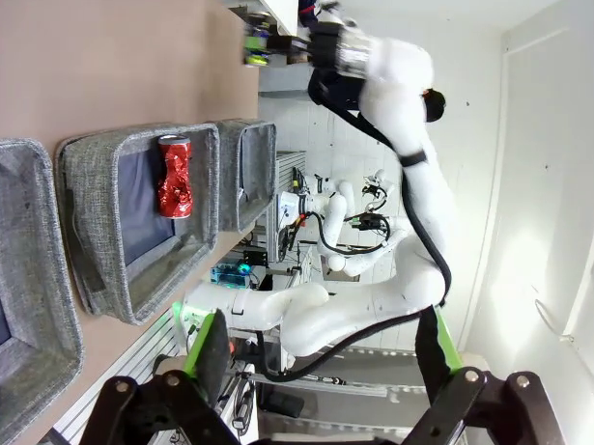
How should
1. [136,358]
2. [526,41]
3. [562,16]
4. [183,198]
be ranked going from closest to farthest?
[183,198] → [136,358] → [562,16] → [526,41]

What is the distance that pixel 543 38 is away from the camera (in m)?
2.041

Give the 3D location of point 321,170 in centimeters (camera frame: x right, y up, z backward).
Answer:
(24.5, 53.0, -353.7)

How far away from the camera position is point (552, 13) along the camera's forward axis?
5.958 ft

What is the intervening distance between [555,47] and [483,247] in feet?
7.062

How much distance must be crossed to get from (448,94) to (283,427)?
11.743 feet

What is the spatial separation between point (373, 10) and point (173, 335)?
334.6 cm

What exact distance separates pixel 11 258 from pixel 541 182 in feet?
9.777

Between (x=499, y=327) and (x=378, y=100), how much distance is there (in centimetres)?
296.4

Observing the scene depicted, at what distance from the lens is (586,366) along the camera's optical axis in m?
1.387

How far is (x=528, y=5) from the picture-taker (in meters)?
2.003

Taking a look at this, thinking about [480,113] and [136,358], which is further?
[480,113]

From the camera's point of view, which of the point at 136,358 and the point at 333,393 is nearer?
the point at 136,358

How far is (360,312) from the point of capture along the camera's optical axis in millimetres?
797

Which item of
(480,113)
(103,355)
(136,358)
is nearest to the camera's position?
(103,355)

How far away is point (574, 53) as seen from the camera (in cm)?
164.0

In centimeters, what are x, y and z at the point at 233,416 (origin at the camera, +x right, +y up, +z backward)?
(-22.1, -66.6, -106.6)

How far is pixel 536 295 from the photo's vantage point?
2.163 m

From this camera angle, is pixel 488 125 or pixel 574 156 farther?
pixel 488 125

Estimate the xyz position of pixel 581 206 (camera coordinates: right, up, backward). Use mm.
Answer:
(1795, 111, -1690)

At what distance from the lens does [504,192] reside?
2.986 meters

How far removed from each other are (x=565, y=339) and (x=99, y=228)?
7.997ft

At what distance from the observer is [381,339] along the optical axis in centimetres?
384.4
